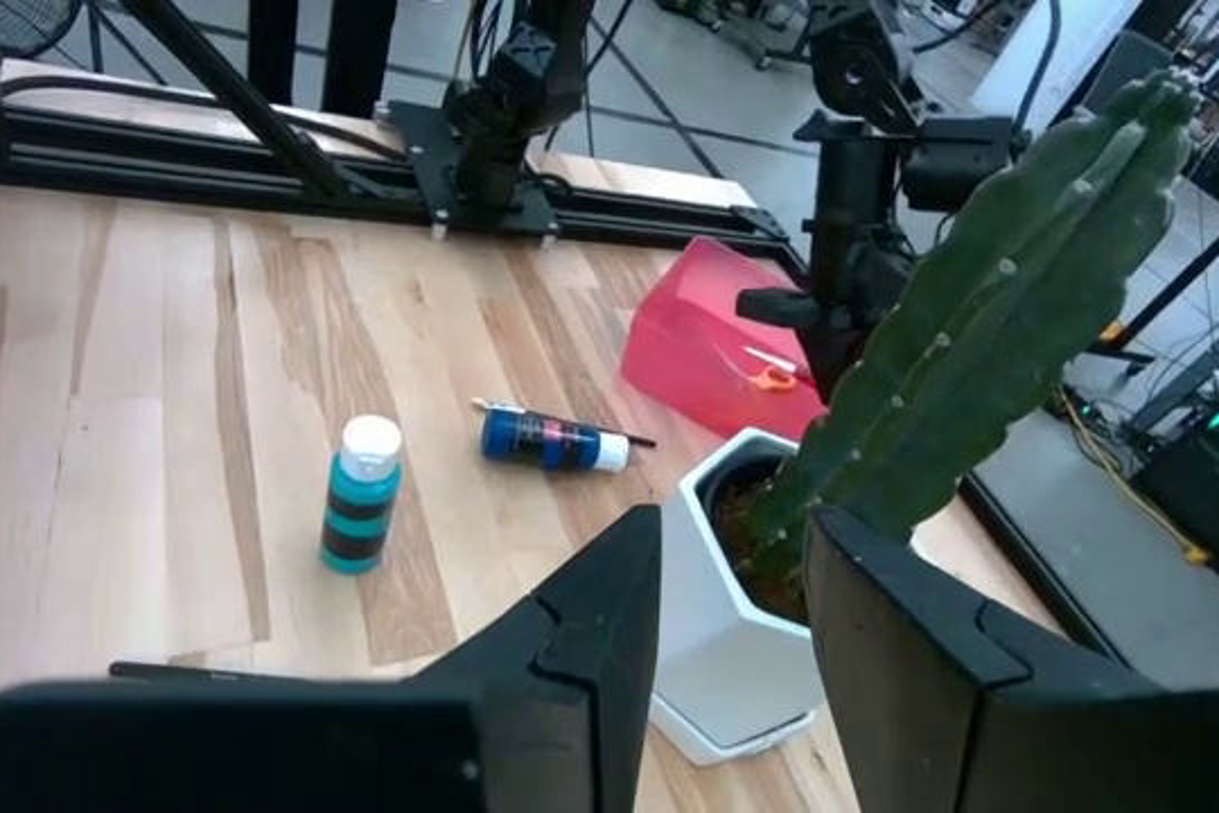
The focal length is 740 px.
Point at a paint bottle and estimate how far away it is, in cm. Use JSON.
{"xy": [366, 459], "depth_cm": 35.7}
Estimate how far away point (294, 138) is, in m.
0.573
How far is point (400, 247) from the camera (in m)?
0.632
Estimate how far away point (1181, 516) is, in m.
2.674
